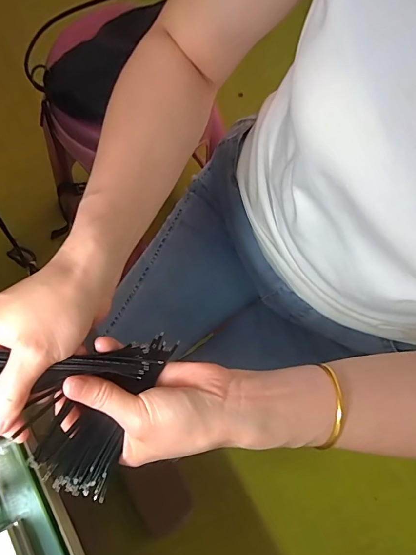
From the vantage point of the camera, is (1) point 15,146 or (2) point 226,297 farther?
(1) point 15,146

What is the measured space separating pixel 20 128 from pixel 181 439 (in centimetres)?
124.8

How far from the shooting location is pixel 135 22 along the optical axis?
0.64 metres

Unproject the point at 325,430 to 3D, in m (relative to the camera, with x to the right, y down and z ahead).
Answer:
(0.072, 0.100, 0.250)

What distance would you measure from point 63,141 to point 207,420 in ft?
2.09

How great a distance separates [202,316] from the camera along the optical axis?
1.630 ft

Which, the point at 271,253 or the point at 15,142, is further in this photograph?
the point at 15,142

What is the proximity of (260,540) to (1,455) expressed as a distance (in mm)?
913

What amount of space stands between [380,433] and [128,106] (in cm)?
28.0

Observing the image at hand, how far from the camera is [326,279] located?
36.8 cm

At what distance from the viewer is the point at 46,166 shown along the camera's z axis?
115.6 cm

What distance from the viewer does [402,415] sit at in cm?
26.5

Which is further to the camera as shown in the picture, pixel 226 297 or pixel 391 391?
pixel 226 297

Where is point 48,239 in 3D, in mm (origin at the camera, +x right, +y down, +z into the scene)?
(-451, -98, 1036)

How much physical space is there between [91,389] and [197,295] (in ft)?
0.91

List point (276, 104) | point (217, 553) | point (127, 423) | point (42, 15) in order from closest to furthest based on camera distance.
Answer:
point (127, 423)
point (276, 104)
point (217, 553)
point (42, 15)

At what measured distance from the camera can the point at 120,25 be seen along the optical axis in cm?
63.5

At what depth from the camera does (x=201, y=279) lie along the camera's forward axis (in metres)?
0.48

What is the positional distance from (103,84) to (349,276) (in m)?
0.49

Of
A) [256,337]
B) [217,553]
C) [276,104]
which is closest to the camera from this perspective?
[276,104]

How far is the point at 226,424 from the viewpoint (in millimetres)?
227

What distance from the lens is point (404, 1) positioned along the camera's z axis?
18.3 centimetres

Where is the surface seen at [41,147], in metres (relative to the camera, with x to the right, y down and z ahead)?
(-0.525, -0.386, 1.183)
